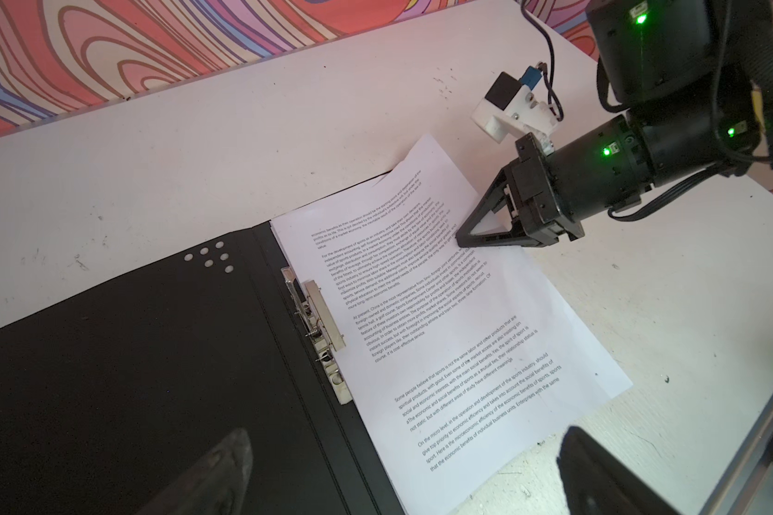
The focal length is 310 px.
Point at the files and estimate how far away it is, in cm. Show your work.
Location: (436, 337)
Endpoints: (338, 193), (521, 452)
Apparent span = √((521 - 338)² + (452 - 193)²) = 317 px
True span ≈ 31.3 cm
Depth = focal length × true span / apparent span = 310 × 31.3 / 317 = 30.6 cm
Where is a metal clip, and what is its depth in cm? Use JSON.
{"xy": [324, 322], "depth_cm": 28.3}
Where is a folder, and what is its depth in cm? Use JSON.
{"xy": [123, 360], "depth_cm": 26.9}
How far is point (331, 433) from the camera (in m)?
0.26
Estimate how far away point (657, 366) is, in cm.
32.0
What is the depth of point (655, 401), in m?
0.30
